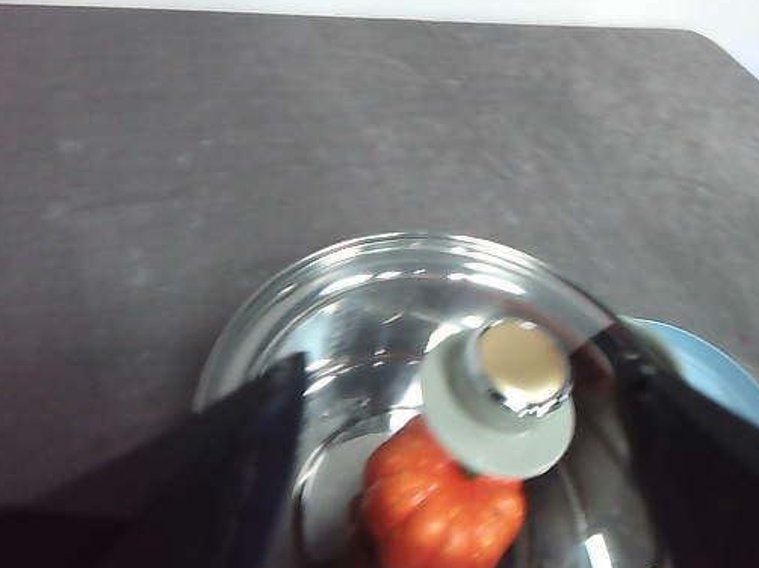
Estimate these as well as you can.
Centering the tool tip on the pumpkin at <439, 518> calls for a sideways translation of 0.011m to the left.
Measured left/right from the fingertips, the knob at <501, 399> sits 0.014m to the right.
The up/down offset of the knob at <501, 399> from the tool axis, in the gripper's frame, is 0.077m down.
Counting only the direction the gripper points, the knob at <501, 399> is ahead of the jaw tips by 0.105m.
The approach depth from the fingertips to the pumpkin at <439, 518> is about 0.130m.
To line up on the pumpkin at <439, 518>, the camera view shows the gripper should go down.
